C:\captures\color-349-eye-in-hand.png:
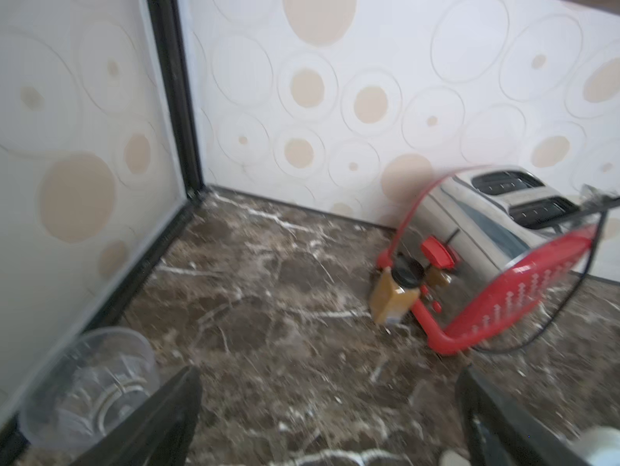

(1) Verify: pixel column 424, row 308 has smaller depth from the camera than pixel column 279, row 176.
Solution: yes
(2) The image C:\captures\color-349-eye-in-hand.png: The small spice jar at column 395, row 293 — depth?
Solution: about 13.2 inches
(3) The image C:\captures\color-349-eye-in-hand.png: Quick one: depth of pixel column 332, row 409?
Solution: about 12.1 inches
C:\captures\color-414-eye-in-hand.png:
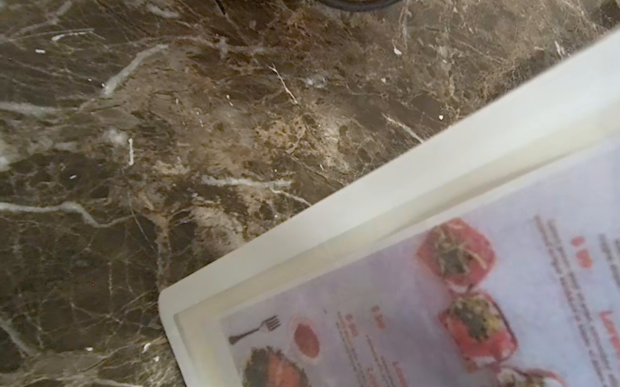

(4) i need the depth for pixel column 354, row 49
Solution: about 11.7 inches
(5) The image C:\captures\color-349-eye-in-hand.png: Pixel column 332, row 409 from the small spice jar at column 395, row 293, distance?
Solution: about 5.9 inches
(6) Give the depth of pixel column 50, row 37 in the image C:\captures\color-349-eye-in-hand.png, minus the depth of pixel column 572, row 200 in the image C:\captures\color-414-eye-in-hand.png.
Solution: 7.8 inches
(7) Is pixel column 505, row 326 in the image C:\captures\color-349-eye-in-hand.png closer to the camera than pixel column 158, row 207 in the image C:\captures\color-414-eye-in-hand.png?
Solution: no
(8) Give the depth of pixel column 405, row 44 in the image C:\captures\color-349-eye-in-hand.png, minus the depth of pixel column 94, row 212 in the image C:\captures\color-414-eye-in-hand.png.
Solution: 7.1 inches
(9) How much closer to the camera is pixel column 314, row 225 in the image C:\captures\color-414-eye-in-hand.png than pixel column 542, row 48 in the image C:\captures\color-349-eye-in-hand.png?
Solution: 8.9 inches
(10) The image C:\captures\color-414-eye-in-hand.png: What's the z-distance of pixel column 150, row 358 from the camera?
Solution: about 7.6 inches
